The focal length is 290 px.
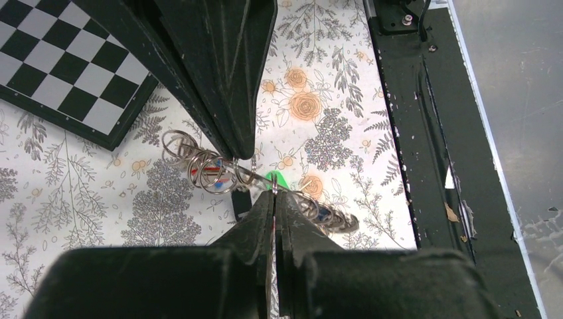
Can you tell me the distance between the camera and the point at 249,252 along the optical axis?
0.072 metres

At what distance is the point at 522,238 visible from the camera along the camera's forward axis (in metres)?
0.342

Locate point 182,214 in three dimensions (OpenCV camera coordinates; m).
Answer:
(-0.118, 0.061, 0.335)

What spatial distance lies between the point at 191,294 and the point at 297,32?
16.57 inches

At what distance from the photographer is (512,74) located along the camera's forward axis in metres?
0.396

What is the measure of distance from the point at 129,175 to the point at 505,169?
0.471 metres

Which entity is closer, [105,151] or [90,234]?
[90,234]

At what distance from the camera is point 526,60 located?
1.323 feet

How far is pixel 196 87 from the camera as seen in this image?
0.113 metres

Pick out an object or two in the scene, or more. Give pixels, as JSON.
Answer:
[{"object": "keyring", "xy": [214, 174]}]

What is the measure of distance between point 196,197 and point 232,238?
0.271m

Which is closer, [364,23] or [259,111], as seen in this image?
[259,111]

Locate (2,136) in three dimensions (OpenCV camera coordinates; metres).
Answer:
(-0.343, -0.032, 0.347)

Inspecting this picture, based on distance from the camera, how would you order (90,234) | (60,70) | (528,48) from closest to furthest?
(90,234) < (60,70) < (528,48)

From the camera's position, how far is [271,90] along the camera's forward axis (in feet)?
1.238

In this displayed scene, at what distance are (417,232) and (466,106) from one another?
185mm

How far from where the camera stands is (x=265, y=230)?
0.092 m

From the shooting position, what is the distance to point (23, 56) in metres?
0.351
